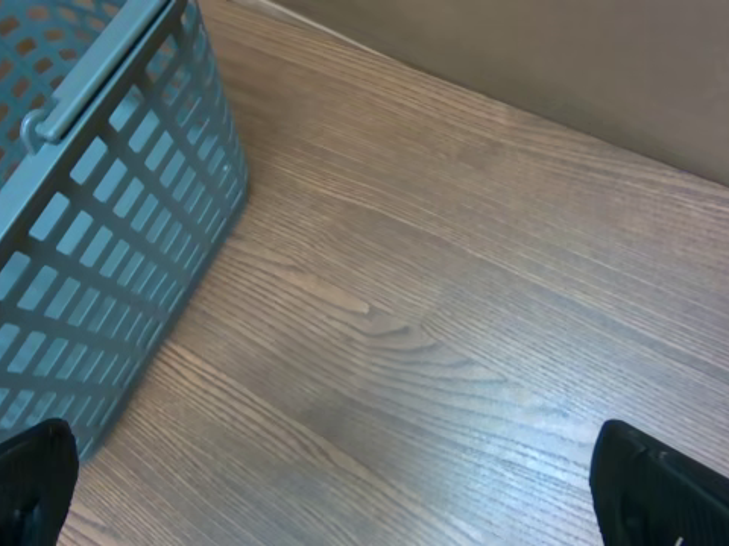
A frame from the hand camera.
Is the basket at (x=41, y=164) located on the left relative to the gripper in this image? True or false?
True
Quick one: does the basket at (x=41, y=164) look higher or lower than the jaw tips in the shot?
Higher
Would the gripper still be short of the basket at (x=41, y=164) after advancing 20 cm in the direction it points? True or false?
False
